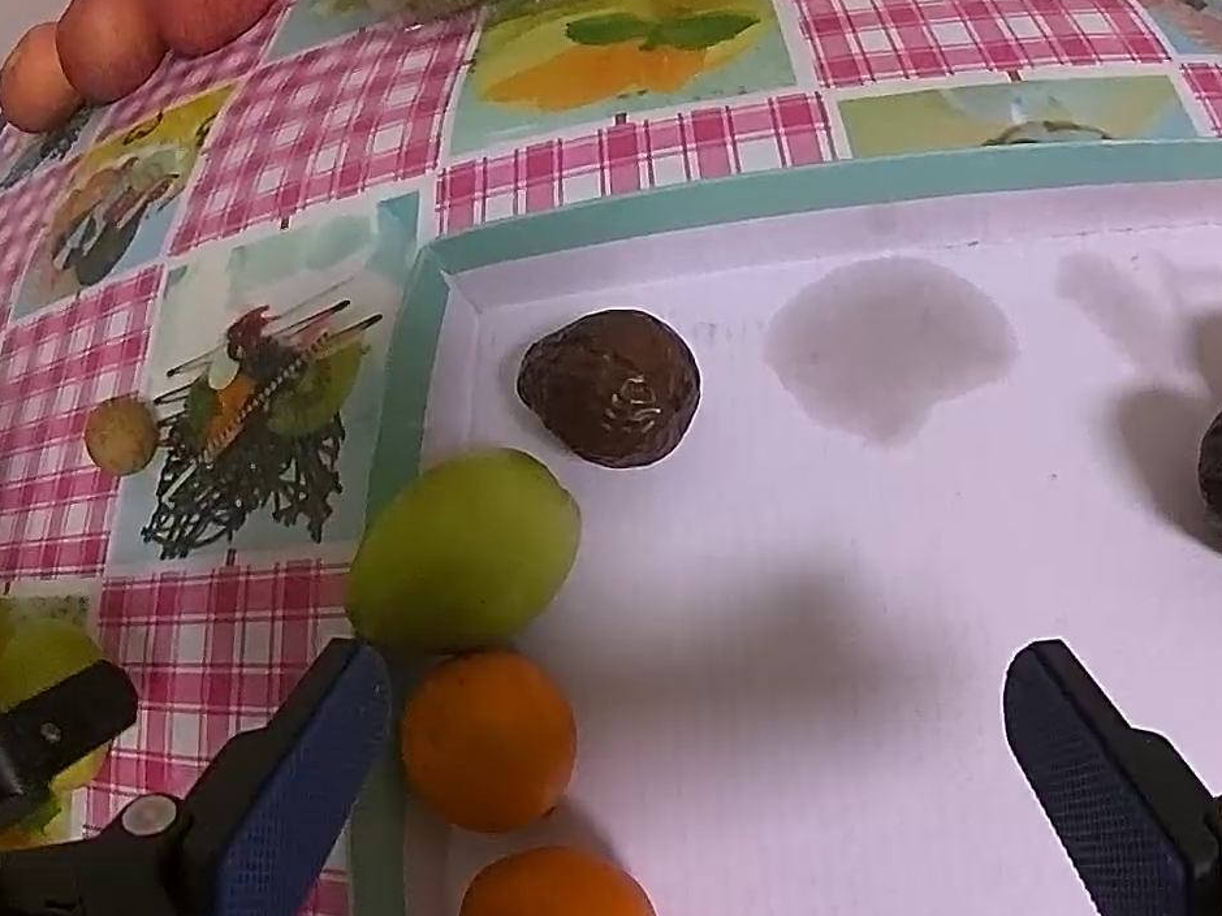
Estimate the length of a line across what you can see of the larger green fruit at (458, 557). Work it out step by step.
Physical size ≈ 3.4 cm
Opposite edges: (400, 492), (520, 627)
Size in pixels = sqrt((520 - 400)^2 + (627 - 492)^2) = 181 px
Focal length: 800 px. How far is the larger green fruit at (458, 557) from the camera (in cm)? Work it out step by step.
Distance from the camera = focal length * physical size / size in pixels = 800 * 3.4 / 181 = 15.0 cm
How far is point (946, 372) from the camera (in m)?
0.173
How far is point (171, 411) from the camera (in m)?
0.217
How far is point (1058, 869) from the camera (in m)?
0.124
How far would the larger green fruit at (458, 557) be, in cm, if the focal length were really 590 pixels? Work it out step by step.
Distance from the camera = focal length * physical size / size in pixels = 590 * 3.4 / 181 = 11.1 cm
